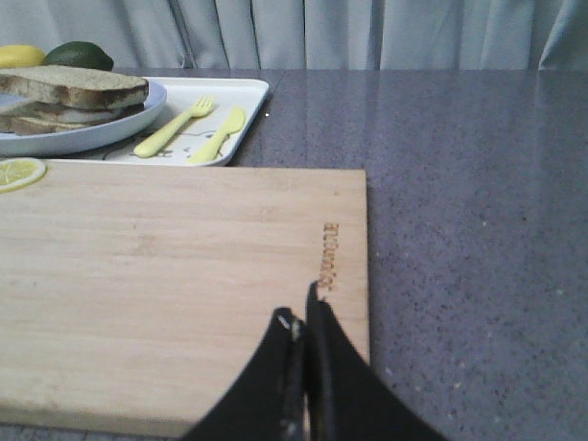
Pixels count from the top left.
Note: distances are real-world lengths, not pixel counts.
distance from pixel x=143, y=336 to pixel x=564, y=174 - 36.6 cm
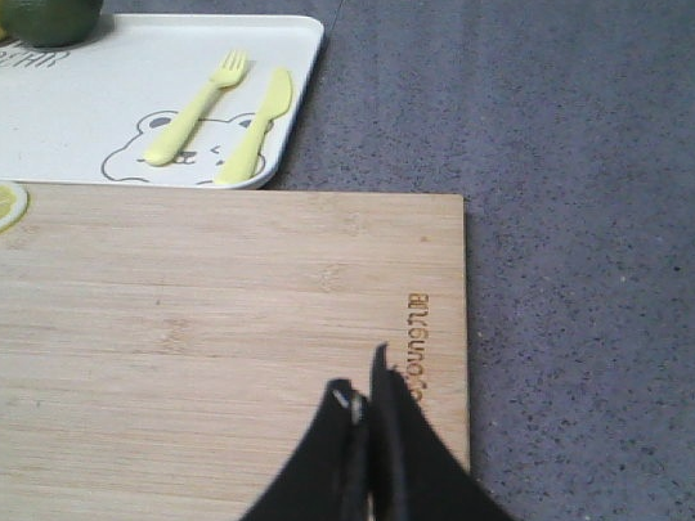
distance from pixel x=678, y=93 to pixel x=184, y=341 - 41.1 cm
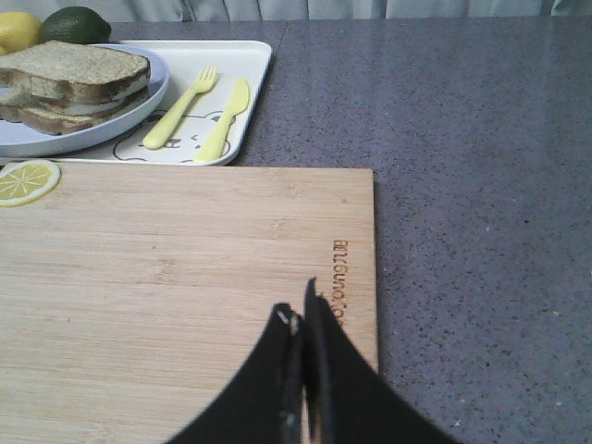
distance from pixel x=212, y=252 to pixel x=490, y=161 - 25.9 cm
